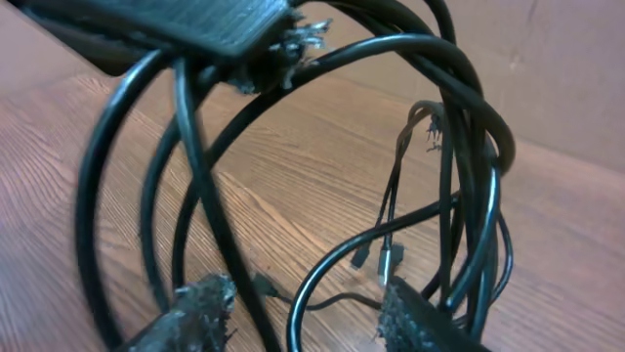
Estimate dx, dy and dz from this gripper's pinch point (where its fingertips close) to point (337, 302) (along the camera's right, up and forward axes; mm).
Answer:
(29, -97, 230)

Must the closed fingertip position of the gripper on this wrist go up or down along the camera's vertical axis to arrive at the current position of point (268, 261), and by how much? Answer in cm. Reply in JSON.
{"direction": "down", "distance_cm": 6.6}

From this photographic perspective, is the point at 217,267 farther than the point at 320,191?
No

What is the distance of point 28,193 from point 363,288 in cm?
50.4

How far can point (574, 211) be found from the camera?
1.324 feet

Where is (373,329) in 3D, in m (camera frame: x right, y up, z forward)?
(0.061, -0.149, 0.304)

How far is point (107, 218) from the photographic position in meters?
0.424

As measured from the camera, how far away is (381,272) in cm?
34.6

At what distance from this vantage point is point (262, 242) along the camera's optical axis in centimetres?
38.5

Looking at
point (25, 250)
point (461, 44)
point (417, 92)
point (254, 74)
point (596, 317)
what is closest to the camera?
point (254, 74)

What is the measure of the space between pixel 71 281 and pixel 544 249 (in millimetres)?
542

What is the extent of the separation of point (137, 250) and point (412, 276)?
1.068ft

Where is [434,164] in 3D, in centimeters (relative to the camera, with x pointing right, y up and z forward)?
(19.0, 1.5, 48.3)

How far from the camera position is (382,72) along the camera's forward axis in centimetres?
64.8

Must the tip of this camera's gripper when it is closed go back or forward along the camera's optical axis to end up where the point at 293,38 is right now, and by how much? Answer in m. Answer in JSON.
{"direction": "back", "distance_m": 0.030}

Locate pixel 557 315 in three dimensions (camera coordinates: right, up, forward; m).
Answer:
(0.242, -0.138, 0.307)

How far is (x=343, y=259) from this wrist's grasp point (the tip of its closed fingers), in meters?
0.278

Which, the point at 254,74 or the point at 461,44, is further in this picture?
the point at 461,44

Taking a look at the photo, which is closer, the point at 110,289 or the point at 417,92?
the point at 110,289

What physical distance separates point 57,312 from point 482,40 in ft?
2.192

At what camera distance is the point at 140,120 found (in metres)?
0.614

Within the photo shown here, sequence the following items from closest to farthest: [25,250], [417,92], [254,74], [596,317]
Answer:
[254,74], [596,317], [25,250], [417,92]

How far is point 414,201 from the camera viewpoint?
0.427 m

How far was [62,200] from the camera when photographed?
1.488 feet

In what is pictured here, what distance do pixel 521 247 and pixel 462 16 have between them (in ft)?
1.193

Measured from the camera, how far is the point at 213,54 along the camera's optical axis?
6.1cm

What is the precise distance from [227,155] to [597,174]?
21.87 inches
